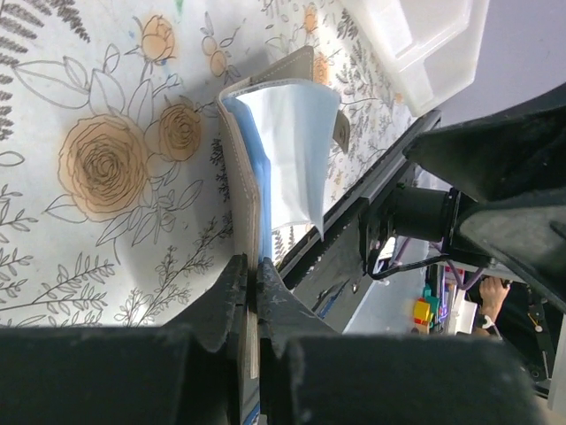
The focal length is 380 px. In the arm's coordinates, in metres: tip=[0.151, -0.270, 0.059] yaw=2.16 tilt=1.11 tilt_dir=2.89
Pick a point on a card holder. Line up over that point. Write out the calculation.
Card holder: at (292, 66)
Going straight down, the gripper lands at: (161, 242)
Error right in the image ~ 0.074 m
Error up in the image ~ 0.083 m
Image right, in the arm's axes = (cos(yaw), sin(yaw)) = (cos(2.16), sin(2.16)) = (-0.556, 0.831)
Image up, in the arm's axes = (-sin(yaw), cos(yaw)) = (-0.831, -0.556)
Move = error right * image right + error up * image up = 0.074 * (-0.556, 0.831) + 0.083 * (-0.831, -0.556) = (-0.110, 0.015) m
Target = tip + move = (0.151, -0.270) + (-0.110, 0.015) = (0.041, -0.255) m
Distance to move = sqrt((-0.110)**2 + 0.015**2) = 0.111 m
Already lined up (within 0.02 m)? 0.111 >= 0.02, so no
